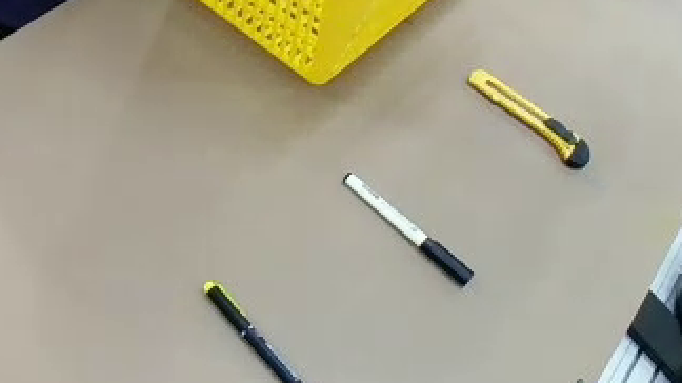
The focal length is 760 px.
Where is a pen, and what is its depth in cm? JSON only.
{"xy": [264, 350], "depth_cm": 54.9}
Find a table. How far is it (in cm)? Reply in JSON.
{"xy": [55, 222], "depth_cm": 57.7}
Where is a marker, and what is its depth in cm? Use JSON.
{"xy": [407, 230], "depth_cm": 63.3}
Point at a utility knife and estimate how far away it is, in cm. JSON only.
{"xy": [529, 116], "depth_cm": 73.1}
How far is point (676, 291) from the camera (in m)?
0.84
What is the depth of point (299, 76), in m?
0.71
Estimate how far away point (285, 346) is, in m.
0.56
